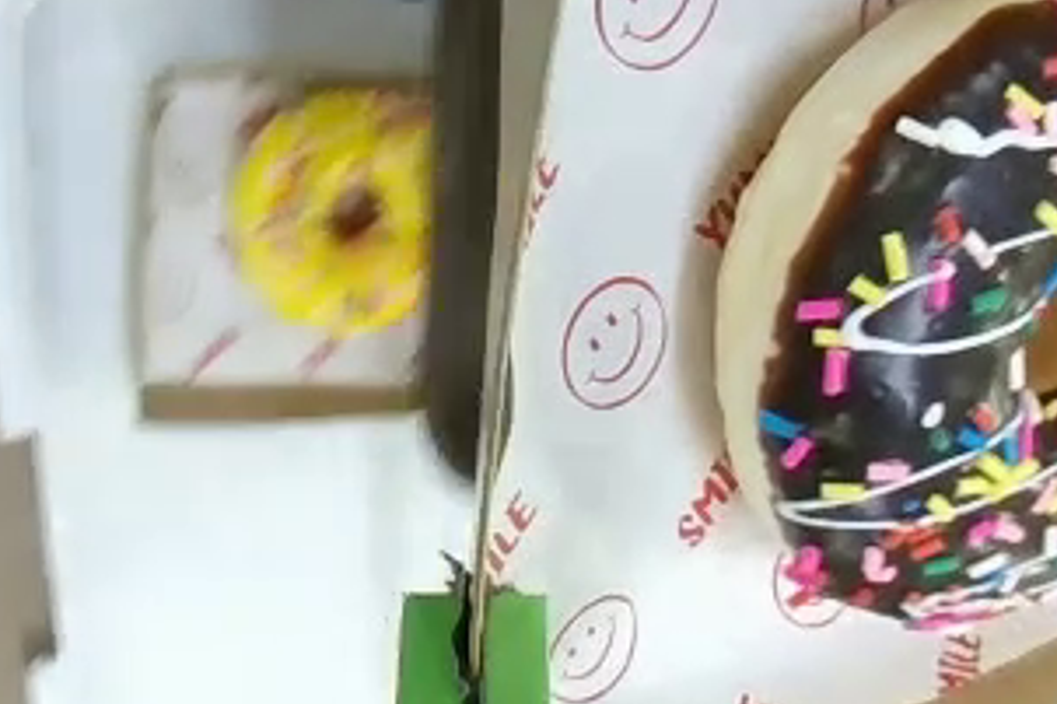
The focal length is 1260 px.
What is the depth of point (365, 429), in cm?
52.6
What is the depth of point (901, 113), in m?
0.154
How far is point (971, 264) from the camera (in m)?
0.156
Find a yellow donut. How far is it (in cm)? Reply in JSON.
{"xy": [330, 183], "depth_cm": 45.3}
